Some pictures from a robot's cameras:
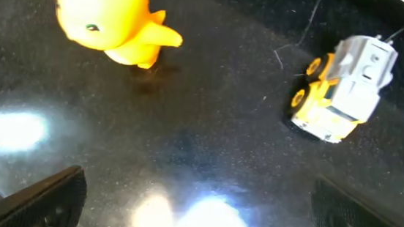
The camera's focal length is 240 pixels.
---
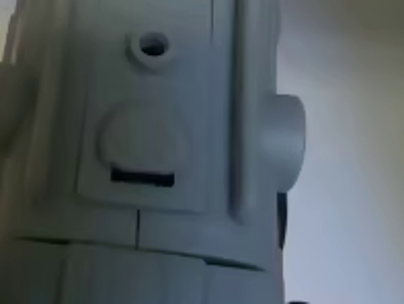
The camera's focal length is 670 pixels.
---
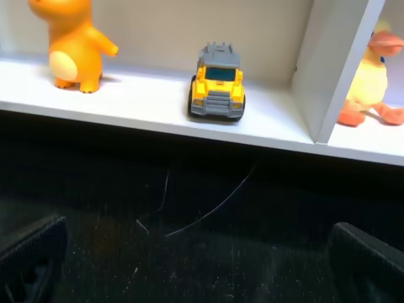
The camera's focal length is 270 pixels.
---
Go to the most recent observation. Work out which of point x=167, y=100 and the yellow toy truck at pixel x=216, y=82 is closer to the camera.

yellow toy truck at pixel x=216, y=82

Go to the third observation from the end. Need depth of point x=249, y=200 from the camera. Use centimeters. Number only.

28

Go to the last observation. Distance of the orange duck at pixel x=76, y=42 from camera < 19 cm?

No.

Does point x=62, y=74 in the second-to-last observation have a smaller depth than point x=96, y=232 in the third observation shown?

Yes.

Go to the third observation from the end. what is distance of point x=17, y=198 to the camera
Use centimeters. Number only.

7

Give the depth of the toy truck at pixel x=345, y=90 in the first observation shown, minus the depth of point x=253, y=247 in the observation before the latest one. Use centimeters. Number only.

14

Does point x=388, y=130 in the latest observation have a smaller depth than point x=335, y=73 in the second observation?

No.

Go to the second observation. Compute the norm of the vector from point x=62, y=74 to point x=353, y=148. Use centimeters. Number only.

13

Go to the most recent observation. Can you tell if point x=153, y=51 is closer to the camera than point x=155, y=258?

No.

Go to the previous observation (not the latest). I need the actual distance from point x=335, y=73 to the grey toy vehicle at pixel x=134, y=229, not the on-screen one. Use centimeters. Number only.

14

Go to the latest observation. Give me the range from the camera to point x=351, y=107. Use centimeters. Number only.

34

